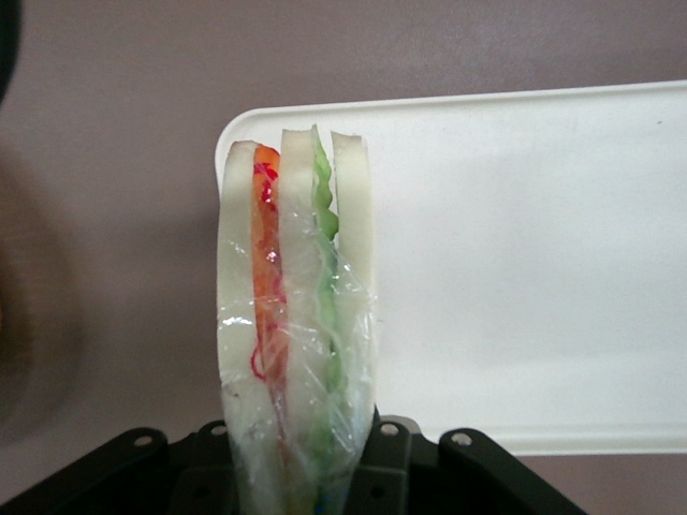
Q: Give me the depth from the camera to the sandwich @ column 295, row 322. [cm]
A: I'd estimate 10.7 cm.
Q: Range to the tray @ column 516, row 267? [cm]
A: It's about 28.9 cm away.
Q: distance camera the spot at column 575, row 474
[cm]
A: About 33.7 cm from the camera.
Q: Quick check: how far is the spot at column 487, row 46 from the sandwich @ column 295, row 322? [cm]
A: Close to 23.1 cm.
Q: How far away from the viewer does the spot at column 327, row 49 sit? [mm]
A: It's about 259 mm away.
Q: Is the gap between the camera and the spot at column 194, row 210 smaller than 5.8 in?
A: no
